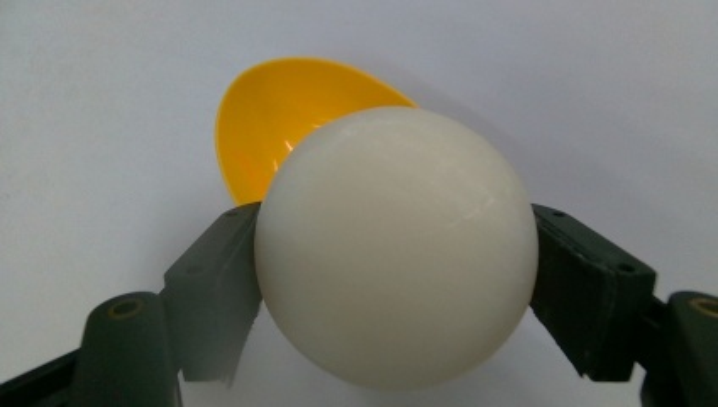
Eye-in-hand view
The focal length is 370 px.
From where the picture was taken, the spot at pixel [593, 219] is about 16.8 centimeters away.
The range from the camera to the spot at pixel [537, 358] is 15.8 centimeters.
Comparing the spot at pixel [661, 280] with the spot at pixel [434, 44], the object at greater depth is the spot at pixel [434, 44].
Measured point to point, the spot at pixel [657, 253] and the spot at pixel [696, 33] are 11.4 centimeters apart.
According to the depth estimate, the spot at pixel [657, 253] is 16.1 centimeters from the camera.
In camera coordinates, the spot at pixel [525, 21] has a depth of 19.6 centimeters.
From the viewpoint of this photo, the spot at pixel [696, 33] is 18.1 centimeters away.
